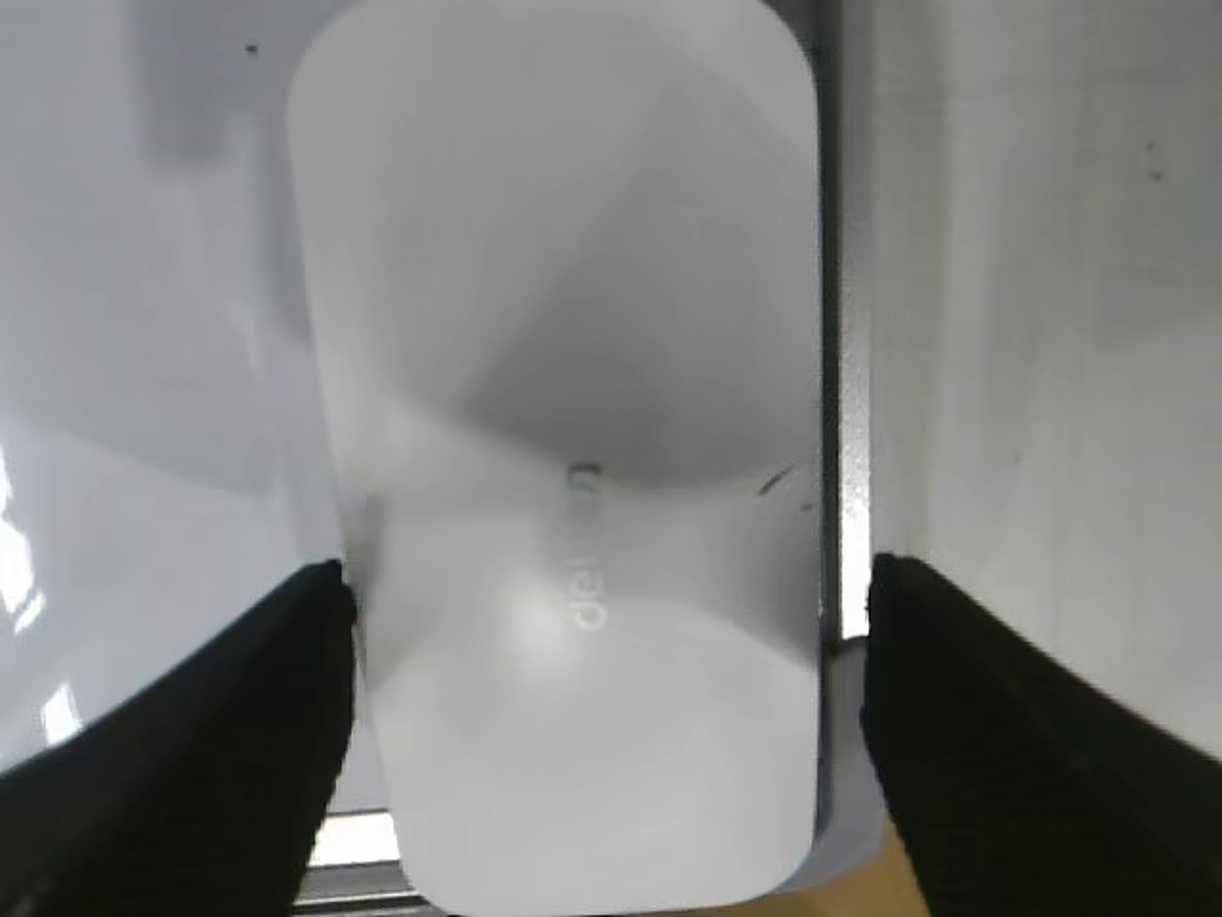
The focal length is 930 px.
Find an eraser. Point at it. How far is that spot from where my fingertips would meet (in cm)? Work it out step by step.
Where the fingertips would meet: pixel (606, 620), depth: about 12.1 cm
Eraser: pixel (564, 438), depth: about 11.2 cm
Ahead = object depth - fingertip depth = 11.2 - 12.1 = -0.9 cm
Right of the fingertips: about -0.5 cm
Down from the fingertips: about -2.4 cm
Straight-line distance = sqrt(ahead^2 + right^2 + down^2) = sqrt((-0.9)^2 + (-0.5)^2 + (-2.4)^2) = 2.6 cm
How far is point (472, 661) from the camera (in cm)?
12.2
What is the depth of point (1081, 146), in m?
0.14
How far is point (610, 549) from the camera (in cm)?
11.6
